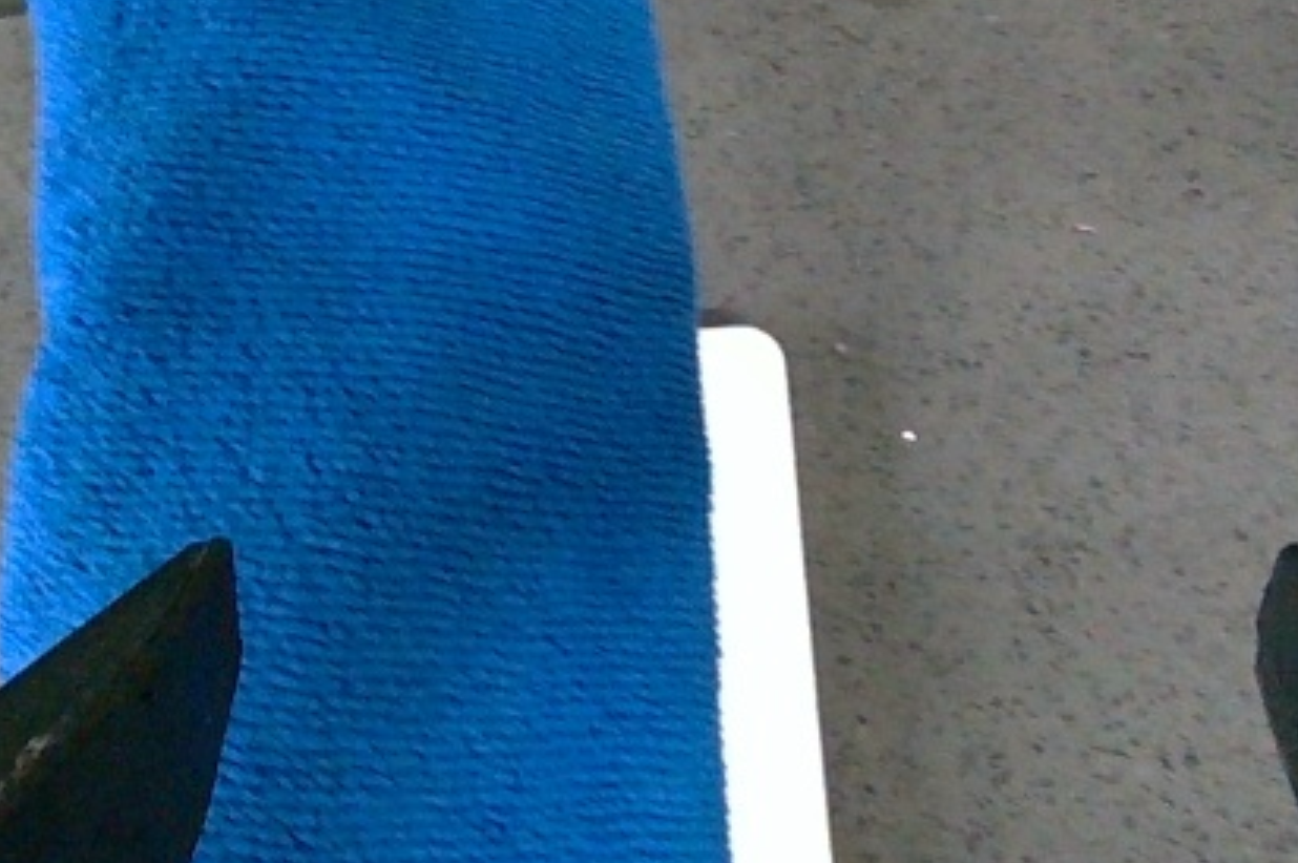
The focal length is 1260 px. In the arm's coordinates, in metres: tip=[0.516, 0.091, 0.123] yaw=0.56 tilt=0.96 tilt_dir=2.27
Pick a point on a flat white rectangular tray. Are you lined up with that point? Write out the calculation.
Flat white rectangular tray: at (760, 662)
Spot straight below the gripper: (807, 794)
Error right in the image ≈ -0.010 m
Error up in the image ≈ 0.029 m
Image right, in the arm's axes = (cos(yaw), sin(yaw)) = (cos(0.56), sin(0.56)) = (0.847, 0.531)
Image up, in the arm's axes = (-sin(yaw), cos(yaw)) = (-0.531, 0.847)
Move = error right × image right + error up × image up = -0.010 × (0.847, 0.531) + 0.029 × (-0.531, 0.847) = (-0.024, 0.019) m
Target = tip + move = (0.516, 0.091) + (-0.024, 0.019) = (0.492, 0.110) m
Length of the move = √((-0.024)² + 0.019²) = 0.031 m
Lined up (within 0.02 m)? 0.031 ≥ 0.02, so no
